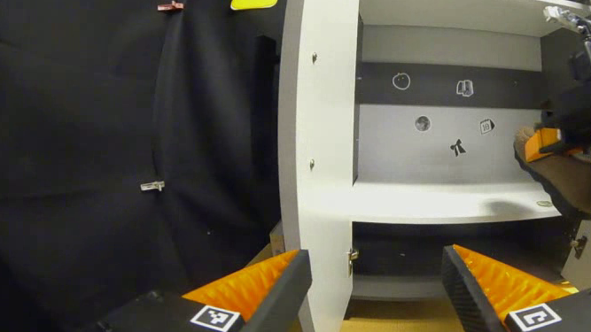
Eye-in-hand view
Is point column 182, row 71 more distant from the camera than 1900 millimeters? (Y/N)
N
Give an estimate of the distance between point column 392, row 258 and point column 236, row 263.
677 millimeters
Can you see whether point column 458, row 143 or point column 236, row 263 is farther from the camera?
Point column 236, row 263
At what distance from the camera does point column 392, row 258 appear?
610 millimeters
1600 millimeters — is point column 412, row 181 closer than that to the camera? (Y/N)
Y
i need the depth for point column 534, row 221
532 millimeters
